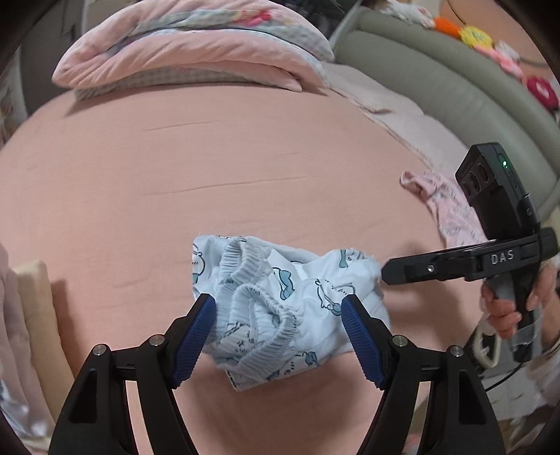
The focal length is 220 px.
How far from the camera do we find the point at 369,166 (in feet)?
1.384

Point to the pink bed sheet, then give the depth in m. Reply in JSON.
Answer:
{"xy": [245, 168], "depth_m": 0.330}

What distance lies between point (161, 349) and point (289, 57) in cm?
78.2

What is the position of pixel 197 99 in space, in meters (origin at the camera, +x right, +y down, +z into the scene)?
(-0.218, -0.381, 0.477)

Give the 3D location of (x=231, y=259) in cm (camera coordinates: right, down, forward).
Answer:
(-3.2, 1.4, 15.0)

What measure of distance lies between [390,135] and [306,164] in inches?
18.05

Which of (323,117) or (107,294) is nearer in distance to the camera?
(107,294)

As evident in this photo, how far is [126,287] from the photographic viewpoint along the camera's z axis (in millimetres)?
188

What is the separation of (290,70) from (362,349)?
0.803 metres

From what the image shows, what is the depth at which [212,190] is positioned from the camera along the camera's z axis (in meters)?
0.288

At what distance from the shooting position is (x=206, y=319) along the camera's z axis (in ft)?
0.345

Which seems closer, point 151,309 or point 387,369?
point 387,369

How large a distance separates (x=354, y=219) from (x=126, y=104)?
67.6 cm

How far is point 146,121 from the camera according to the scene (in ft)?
1.235

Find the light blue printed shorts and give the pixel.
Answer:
(280, 301)

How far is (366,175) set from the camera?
1.298 ft

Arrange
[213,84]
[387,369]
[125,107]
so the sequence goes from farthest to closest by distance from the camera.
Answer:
[213,84]
[125,107]
[387,369]

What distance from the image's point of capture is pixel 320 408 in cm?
16.1

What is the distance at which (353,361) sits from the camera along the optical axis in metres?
0.193

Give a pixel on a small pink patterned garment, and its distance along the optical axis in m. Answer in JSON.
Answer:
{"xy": [445, 203], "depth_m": 0.359}
